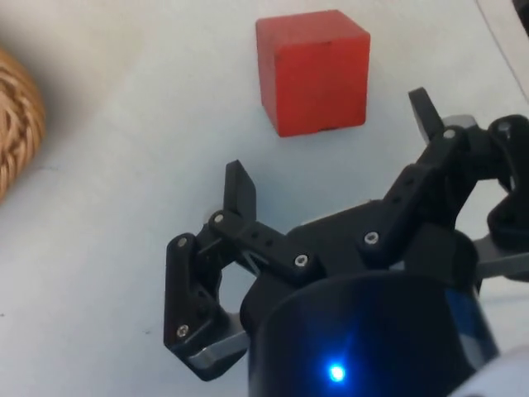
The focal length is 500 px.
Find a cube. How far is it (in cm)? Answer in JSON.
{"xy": [312, 54], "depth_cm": 24.4}
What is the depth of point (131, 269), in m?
0.36
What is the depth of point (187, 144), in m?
0.31
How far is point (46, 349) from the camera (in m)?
0.39
